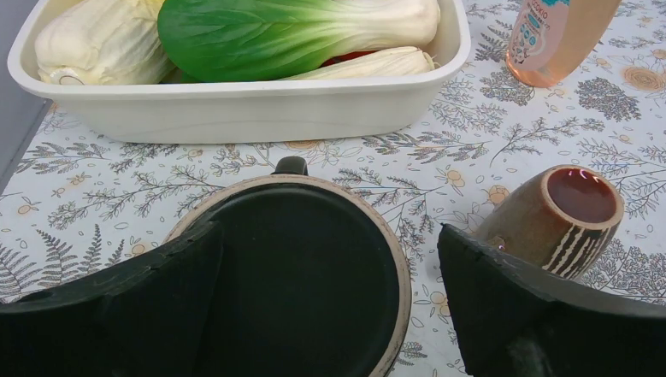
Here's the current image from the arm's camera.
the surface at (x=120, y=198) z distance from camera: 0.29 meters
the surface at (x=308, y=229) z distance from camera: 0.15 meters
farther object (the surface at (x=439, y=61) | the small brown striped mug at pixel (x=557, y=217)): the surface at (x=439, y=61)
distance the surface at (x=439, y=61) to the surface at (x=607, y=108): 0.18 meters
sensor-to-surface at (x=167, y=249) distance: 0.11 meters
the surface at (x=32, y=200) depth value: 0.29 meters
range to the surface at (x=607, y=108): 0.35 meters
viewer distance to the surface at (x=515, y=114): 0.35 meters
